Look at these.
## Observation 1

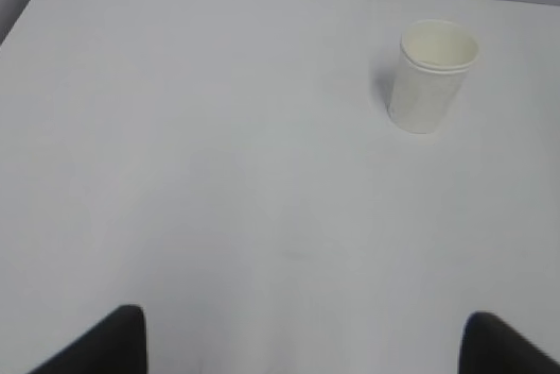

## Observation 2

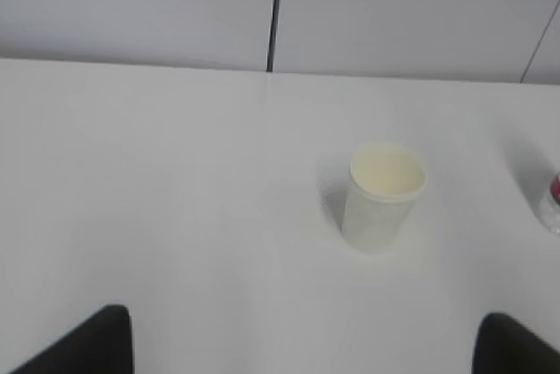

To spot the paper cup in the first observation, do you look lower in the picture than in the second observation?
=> No
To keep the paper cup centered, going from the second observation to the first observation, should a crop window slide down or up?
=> Up
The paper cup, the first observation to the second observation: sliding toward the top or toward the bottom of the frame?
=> Toward the bottom
